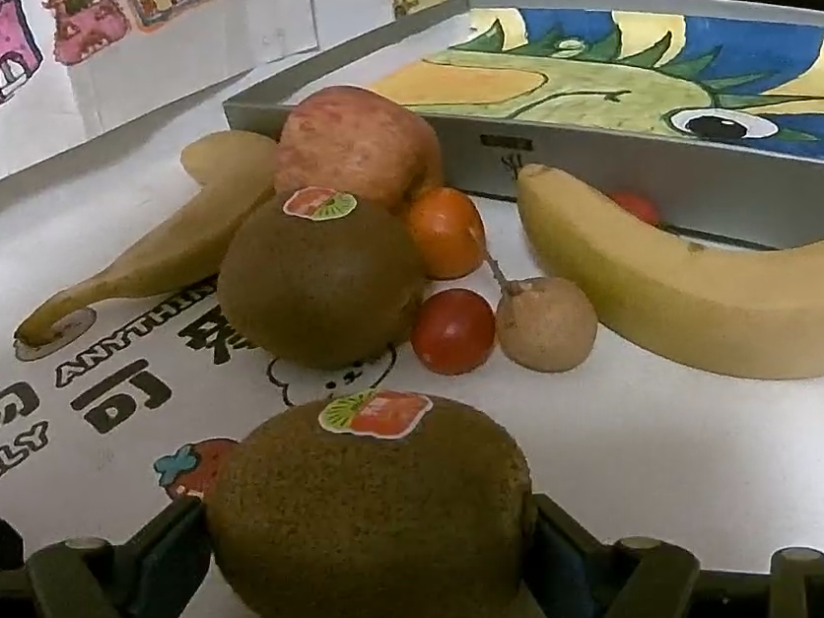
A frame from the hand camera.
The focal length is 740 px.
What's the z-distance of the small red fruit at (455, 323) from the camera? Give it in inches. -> Approximately 8.4in
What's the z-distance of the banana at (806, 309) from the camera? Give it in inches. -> Approximately 6.6in
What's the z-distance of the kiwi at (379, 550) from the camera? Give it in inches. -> Approximately 4.3in
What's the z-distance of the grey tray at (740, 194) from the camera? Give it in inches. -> Approximately 8.7in
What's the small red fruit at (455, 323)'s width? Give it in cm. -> Approximately 2.4cm
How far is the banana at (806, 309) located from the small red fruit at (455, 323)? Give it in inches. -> Approximately 3.9in
